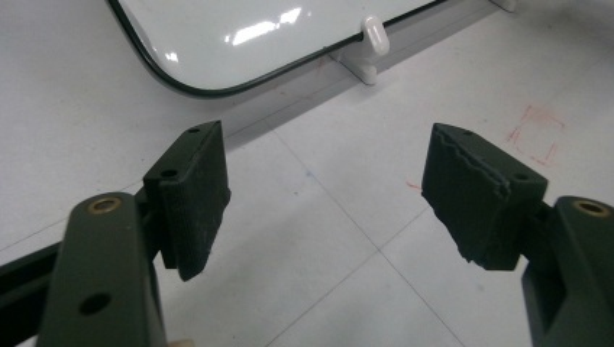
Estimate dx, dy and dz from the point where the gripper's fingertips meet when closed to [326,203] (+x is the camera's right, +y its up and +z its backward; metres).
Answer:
(0.005, -0.019, -0.044)

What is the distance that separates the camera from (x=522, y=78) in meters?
0.221

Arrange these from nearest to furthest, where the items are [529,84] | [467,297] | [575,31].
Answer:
[467,297]
[529,84]
[575,31]

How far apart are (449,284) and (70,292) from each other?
5.39 inches

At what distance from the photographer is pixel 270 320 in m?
0.122

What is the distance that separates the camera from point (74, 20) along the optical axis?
200 mm

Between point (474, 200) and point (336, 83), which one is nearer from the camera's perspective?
point (474, 200)

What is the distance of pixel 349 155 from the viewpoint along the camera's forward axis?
16.9 cm

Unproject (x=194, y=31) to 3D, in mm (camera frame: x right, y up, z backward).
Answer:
(-48, 61, -133)

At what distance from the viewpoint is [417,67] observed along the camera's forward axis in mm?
214

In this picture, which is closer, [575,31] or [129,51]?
[129,51]

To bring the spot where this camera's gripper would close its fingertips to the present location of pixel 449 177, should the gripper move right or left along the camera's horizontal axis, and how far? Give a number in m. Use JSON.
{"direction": "right", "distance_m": 0.039}

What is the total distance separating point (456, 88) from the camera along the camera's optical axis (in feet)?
0.679

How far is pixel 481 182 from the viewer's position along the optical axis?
8.1 centimetres

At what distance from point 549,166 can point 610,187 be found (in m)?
0.034

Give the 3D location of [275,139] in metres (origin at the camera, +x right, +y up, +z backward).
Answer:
(-0.017, 0.018, -0.169)

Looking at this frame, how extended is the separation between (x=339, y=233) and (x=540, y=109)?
0.168 m

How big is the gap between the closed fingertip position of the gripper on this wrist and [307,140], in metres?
0.064

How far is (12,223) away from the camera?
13.0cm

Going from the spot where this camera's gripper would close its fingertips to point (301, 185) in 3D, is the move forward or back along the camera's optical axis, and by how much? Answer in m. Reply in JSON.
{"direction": "forward", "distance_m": 0.048}

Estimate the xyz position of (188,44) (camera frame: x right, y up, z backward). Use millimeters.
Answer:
(-50, 55, -132)

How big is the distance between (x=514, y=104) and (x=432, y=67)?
0.059 meters

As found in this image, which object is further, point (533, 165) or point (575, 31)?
point (575, 31)

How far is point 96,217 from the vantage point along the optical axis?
2.72 inches

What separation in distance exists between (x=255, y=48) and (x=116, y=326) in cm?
12.9

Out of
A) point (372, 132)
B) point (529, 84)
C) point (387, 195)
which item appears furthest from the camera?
point (529, 84)

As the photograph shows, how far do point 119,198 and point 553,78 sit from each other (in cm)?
27.9
